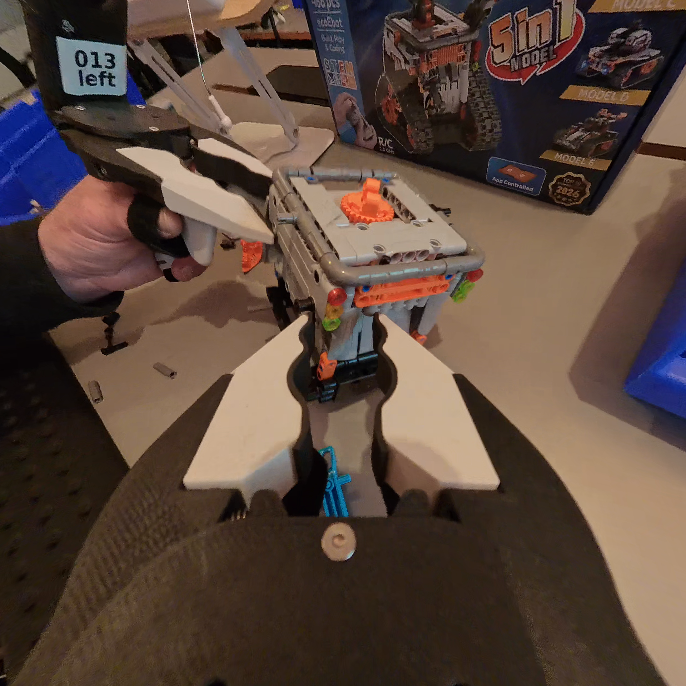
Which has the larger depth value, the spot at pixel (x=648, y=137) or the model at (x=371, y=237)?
spot at pixel (x=648, y=137)

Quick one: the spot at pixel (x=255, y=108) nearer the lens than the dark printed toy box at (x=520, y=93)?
no

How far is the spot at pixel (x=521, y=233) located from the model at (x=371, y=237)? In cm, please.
20.5

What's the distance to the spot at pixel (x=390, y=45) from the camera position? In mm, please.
258

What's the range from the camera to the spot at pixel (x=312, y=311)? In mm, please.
139

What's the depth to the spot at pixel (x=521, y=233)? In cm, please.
25.9

